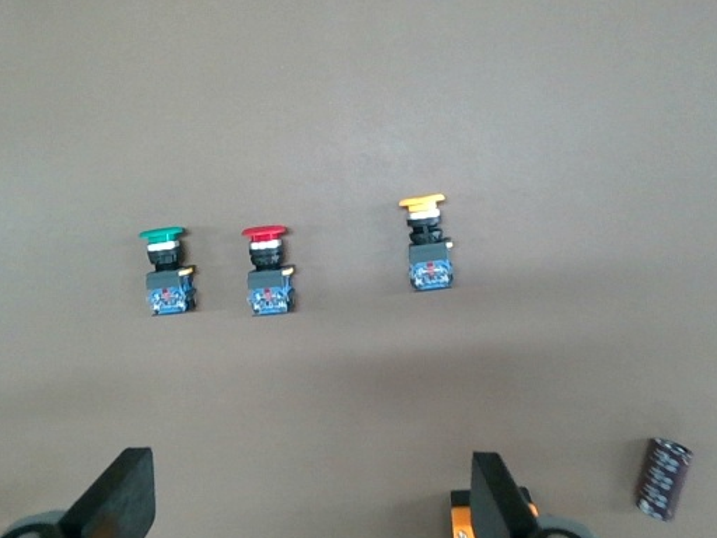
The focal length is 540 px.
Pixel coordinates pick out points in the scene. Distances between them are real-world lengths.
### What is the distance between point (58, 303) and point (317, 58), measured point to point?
It comes to 347 millimetres.

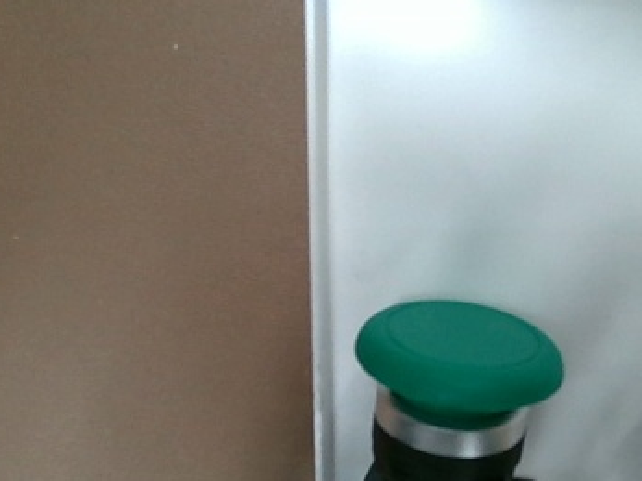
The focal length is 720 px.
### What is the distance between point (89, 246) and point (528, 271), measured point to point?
It comes to 146 millimetres.

